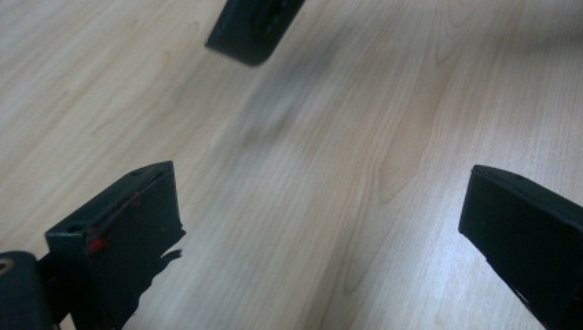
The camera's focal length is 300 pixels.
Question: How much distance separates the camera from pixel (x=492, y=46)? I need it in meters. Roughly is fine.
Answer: The camera is 0.24 meters from pixel (x=492, y=46).

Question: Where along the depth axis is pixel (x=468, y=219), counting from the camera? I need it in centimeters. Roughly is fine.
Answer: Close to 9 centimeters.

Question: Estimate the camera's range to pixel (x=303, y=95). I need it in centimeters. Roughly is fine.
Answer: It's 23 centimeters away.

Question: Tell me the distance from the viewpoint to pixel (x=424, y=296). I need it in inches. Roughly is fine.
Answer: Pixel (x=424, y=296) sits about 6 inches away.

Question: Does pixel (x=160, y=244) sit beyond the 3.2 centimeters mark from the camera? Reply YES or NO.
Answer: YES.

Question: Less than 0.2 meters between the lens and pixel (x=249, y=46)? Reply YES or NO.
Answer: YES.

